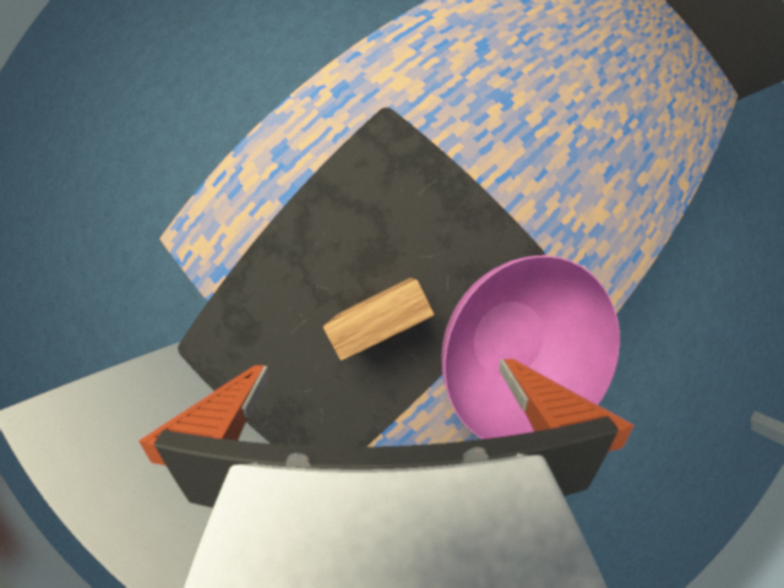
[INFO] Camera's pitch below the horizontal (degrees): 86
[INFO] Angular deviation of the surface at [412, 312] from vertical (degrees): 90
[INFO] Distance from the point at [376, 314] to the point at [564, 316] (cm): 23.3
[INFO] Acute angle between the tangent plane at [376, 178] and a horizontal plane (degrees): 0
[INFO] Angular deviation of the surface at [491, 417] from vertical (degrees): 28
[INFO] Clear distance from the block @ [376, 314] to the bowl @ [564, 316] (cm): 1.8
